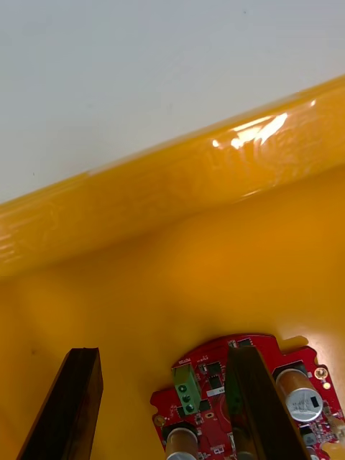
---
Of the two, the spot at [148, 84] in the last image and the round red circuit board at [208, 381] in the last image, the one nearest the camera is the spot at [148, 84] in the last image.
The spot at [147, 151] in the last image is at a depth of 4.8 inches.
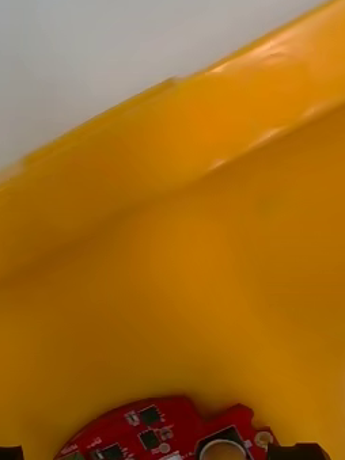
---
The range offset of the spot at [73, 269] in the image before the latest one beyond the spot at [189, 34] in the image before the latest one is 0.9 inches.
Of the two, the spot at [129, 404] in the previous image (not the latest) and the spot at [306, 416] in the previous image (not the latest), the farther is the spot at [129, 404] in the previous image (not the latest).
